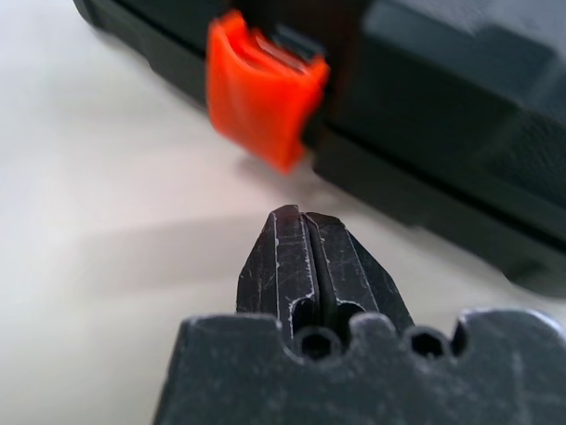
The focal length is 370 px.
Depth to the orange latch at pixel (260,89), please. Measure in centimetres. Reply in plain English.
Measured from the camera, the orange latch at pixel (260,89) is 8.6 centimetres away.
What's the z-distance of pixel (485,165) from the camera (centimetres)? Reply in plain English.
Pixel (485,165) appears at a camera distance of 8.5 centimetres.
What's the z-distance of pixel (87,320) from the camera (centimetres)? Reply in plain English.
From where the picture was taken, pixel (87,320) is about 9.4 centimetres away.
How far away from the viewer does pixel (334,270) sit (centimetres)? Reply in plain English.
Pixel (334,270) has a depth from the camera of 6.7 centimetres.
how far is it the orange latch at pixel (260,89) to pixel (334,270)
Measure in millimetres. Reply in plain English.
In the real scene, the orange latch at pixel (260,89) and pixel (334,270) are separated by 46 millimetres, point to point.
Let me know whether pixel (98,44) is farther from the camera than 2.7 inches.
Yes
